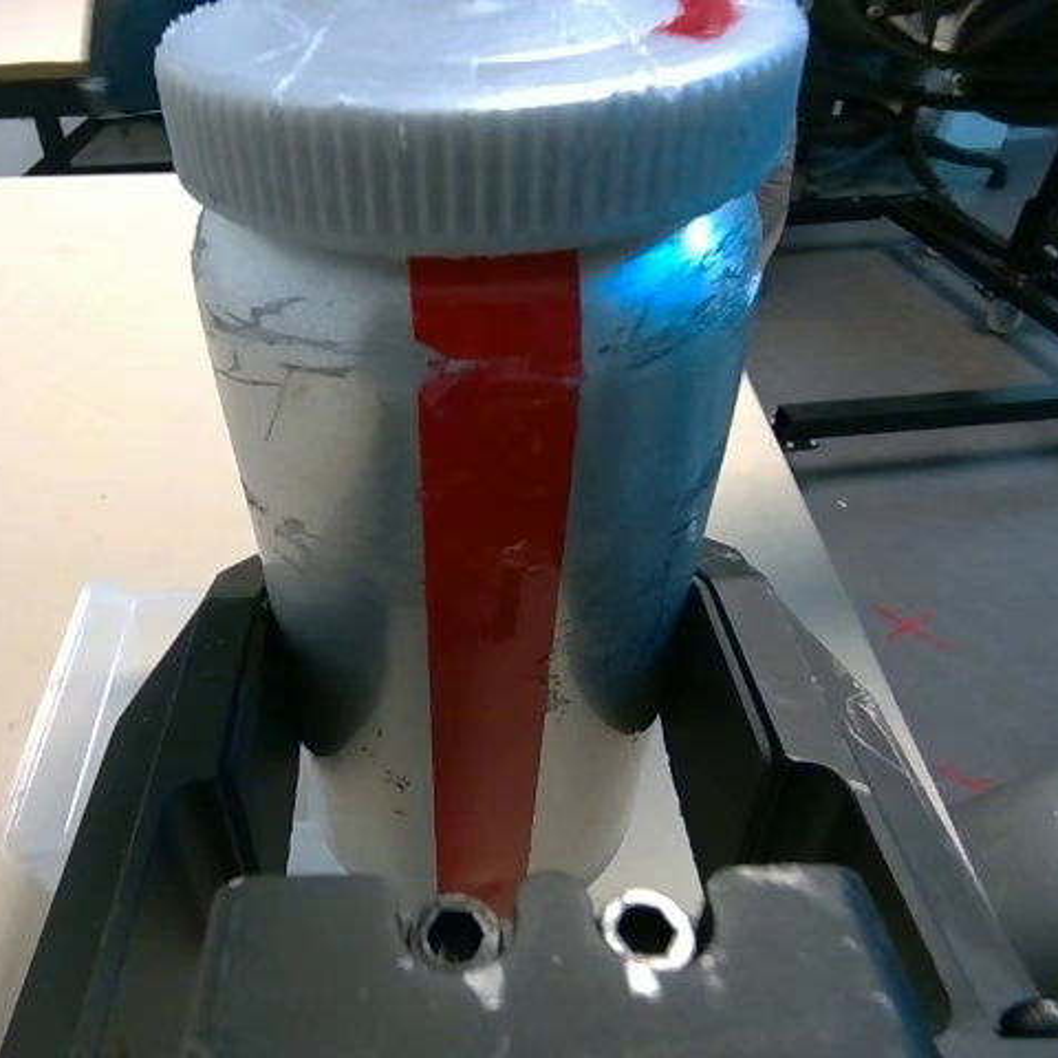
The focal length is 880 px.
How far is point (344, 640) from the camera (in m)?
0.092
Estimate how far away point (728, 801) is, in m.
0.087
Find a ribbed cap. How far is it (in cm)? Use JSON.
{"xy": [371, 126], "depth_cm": 5.7}
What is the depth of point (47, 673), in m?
0.272
